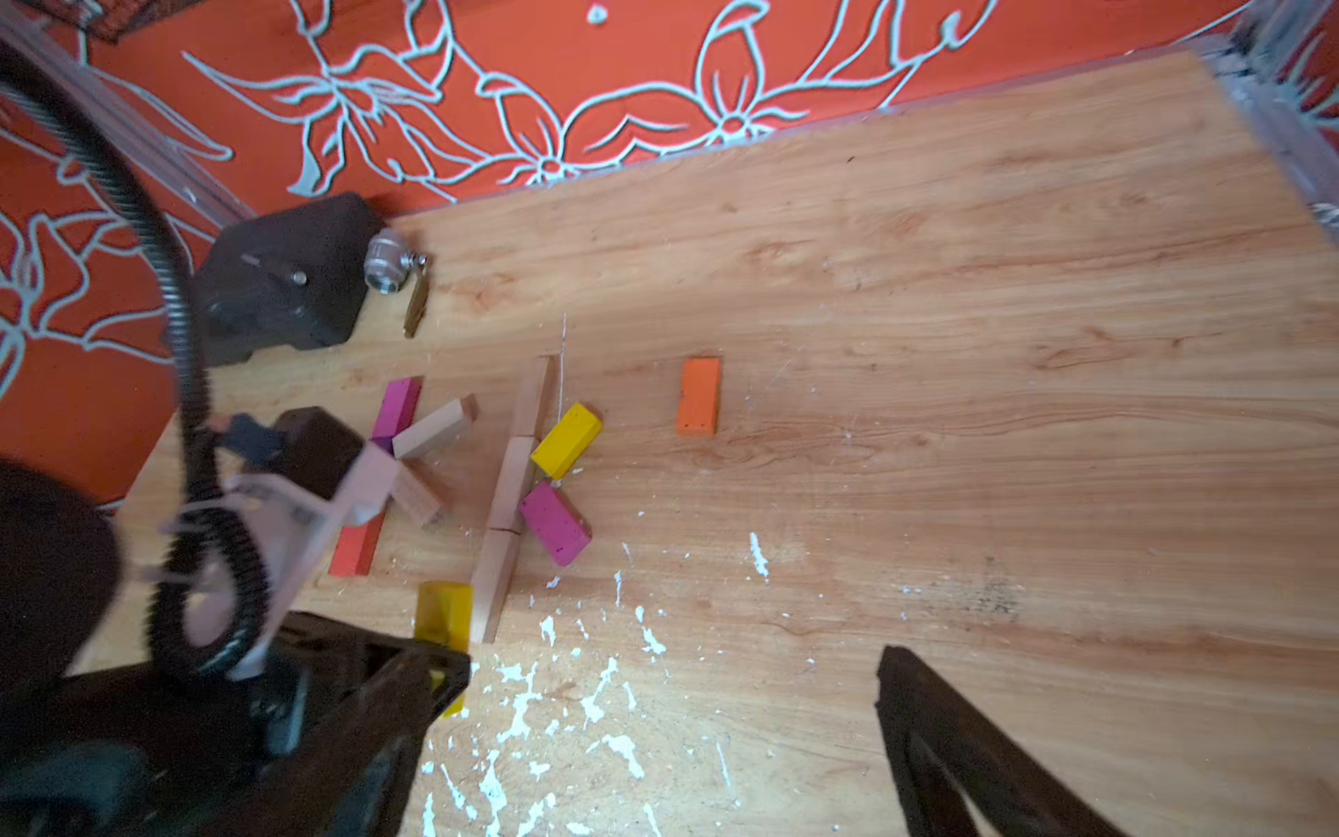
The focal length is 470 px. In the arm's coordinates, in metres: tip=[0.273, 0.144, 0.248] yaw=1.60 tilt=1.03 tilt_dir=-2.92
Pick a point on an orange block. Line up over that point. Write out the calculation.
Orange block: at (699, 396)
Going straight down, the gripper lands at: (774, 699)
Error right in the picture ≈ -0.034 m
Error up in the picture ≈ 0.198 m
Picture right, in the arm's axes = (cos(yaw), sin(yaw)) = (cos(1.60), sin(1.60)) = (-0.029, 1.000)
Picture up, in the arm's axes = (-sin(yaw), cos(yaw)) = (-1.000, -0.029)
Move = error right × picture right + error up × picture up = -0.034 × (-0.029, 1.000) + 0.198 × (-1.000, -0.029) = (-0.197, -0.040) m
Target = tip + move = (0.273, 0.144) + (-0.197, -0.040) = (0.076, 0.104) m
Distance to move = √((-0.197)² + (-0.040)²) = 0.201 m
Lined up before the move (within 0.02 m)? 0.201 ≥ 0.02, so no
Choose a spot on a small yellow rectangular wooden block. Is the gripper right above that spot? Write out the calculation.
Small yellow rectangular wooden block: at (574, 431)
Going straight down, the gripper lands at: (774, 699)
Error right in the picture ≈ -0.144 m
Error up in the picture ≈ 0.183 m
Picture right, in the arm's axes = (cos(yaw), sin(yaw)) = (cos(1.60), sin(1.60)) = (-0.029, 1.000)
Picture up, in the arm's axes = (-sin(yaw), cos(yaw)) = (-1.000, -0.029)
Move = error right × picture right + error up × picture up = -0.144 × (-0.029, 1.000) + 0.183 × (-1.000, -0.029) = (-0.179, -0.149) m
Target = tip + move = (0.273, 0.144) + (-0.179, -0.149) = (0.094, -0.005) m
Distance to move = √((-0.179)² + (-0.149)²) = 0.233 m
Lined up (within 0.02 m)? 0.233 ≥ 0.02, so no
